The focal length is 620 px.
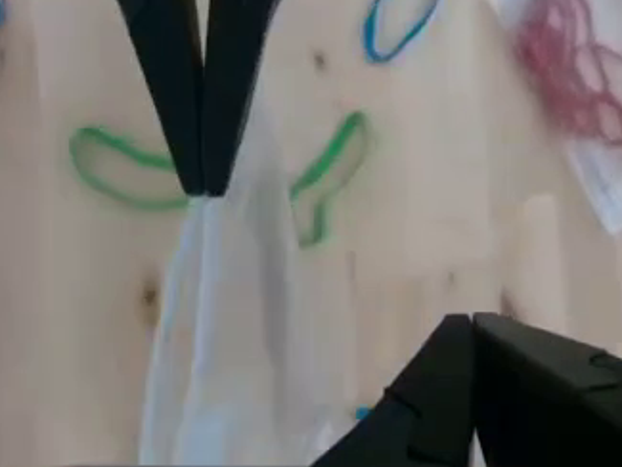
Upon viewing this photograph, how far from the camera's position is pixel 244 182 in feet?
1.015

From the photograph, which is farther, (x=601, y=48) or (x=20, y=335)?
(x=601, y=48)

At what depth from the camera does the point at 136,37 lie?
0.419ft

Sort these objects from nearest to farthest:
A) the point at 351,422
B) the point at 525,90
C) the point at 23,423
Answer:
1. the point at 23,423
2. the point at 351,422
3. the point at 525,90

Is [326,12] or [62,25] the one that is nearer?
[62,25]

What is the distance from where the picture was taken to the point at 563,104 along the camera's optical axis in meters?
0.356

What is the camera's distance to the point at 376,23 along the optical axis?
0.331m

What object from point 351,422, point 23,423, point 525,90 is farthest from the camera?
point 525,90

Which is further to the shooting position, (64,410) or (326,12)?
(326,12)

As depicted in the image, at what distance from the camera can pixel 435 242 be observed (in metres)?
0.331

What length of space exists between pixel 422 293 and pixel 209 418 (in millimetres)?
122

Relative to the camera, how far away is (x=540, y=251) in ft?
1.136

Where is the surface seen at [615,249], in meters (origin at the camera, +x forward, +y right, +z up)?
(0.359, 0.188, -0.010)

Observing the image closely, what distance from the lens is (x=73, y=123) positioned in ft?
0.964

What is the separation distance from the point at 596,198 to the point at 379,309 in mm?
155

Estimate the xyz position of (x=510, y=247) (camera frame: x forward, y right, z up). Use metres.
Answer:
(0.342, 0.114, -0.008)

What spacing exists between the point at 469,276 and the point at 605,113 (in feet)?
0.460

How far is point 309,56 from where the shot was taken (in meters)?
0.321

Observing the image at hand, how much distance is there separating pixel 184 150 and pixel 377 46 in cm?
22.1

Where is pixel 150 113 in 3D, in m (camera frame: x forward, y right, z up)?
(0.301, -0.073, 0.055)

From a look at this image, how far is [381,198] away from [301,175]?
4.4cm

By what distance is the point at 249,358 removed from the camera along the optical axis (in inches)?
11.97

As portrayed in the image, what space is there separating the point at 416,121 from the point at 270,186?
0.288 ft
